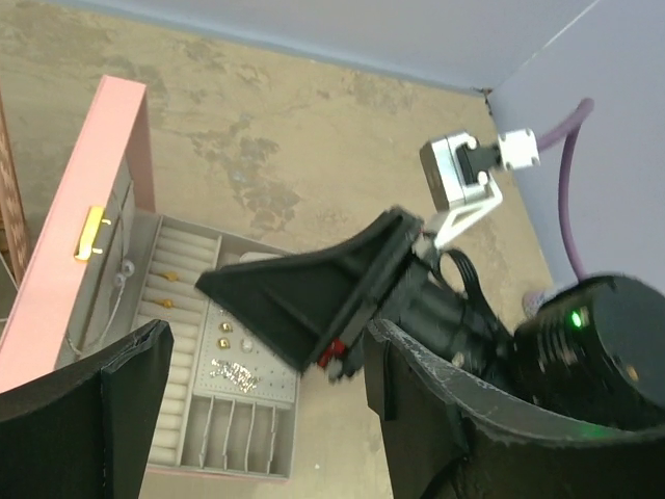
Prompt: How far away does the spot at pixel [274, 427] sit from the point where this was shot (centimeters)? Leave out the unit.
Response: 40.9

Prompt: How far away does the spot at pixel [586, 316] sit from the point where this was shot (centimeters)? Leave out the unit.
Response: 18.8

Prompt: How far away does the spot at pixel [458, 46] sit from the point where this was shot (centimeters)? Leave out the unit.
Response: 85.3

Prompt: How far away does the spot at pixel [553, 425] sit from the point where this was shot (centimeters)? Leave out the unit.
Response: 7.0

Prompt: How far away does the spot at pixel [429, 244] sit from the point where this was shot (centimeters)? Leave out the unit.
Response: 22.6

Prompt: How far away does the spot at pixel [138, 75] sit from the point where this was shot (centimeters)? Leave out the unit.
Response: 57.1

